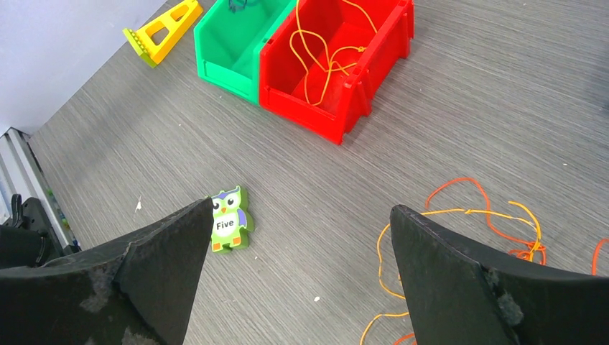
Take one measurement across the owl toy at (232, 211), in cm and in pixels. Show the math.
True size: about 6.6 cm
Opposite edges: (232, 190), (232, 248)
Size in pixels = 248 - 190 = 58 px
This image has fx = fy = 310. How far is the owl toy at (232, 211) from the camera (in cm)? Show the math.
Depth = focal length * true size / size in pixels = 310 * 6.6 / 58 = 35.3 cm
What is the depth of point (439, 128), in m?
0.330
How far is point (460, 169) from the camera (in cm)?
30.7
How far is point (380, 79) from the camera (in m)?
0.358
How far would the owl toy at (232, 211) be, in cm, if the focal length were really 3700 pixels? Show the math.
Depth = focal length * true size / size in pixels = 3700 * 6.6 / 58 = 421.0 cm
